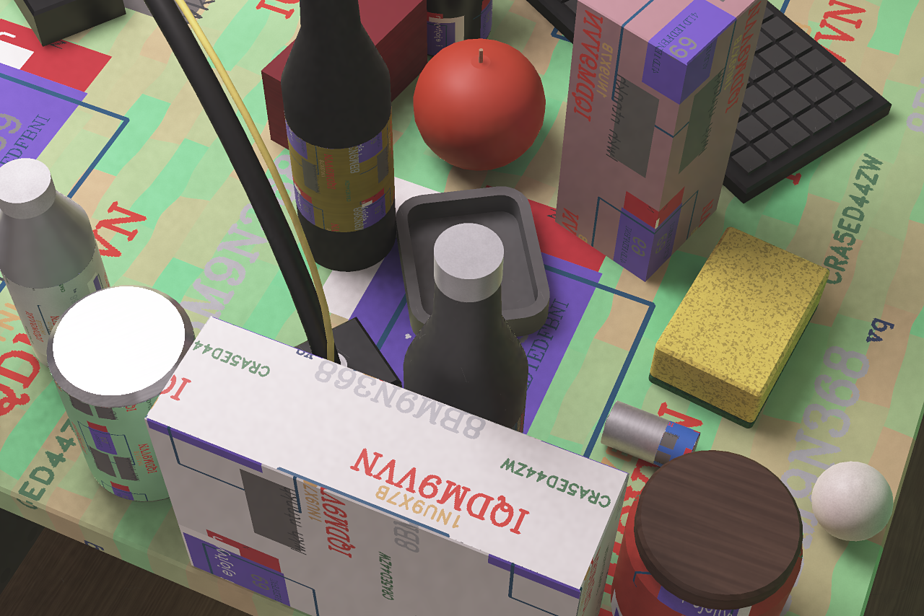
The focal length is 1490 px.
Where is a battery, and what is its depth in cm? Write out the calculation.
Pixel: (647, 435)
Edge pixels: (641, 459), (657, 416)
Size in pixels = sqrt((657 - 641)^2 + (459 - 416)^2) = 46 px
Physical size ≈ 2.6 cm
Distance from the camera = focal length * physical size / size in pixels = 1490 * 2.6 / 46 = 84.2 cm
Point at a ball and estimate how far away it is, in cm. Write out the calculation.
Pixel: (852, 500)
Edge pixels: (811, 501), (892, 501)
Size in pixels = 892 - 811 = 81 px
Physical size ≈ 4.2 cm
Distance from the camera = focal length * physical size / size in pixels = 1490 * 4.2 / 81 = 77.3 cm
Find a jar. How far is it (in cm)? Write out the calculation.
Pixel: (709, 541)
Edge pixels: (624, 533), (802, 533)
Size in pixels = 802 - 624 = 178 px
Physical size ≈ 8.4 cm
Distance from the camera = focal length * physical size / size in pixels = 1490 * 8.4 / 178 = 70.3 cm
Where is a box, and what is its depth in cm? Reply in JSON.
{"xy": [372, 491], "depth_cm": 65.0}
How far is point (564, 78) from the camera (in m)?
1.01
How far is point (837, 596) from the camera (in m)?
0.79
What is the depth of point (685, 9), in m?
0.78
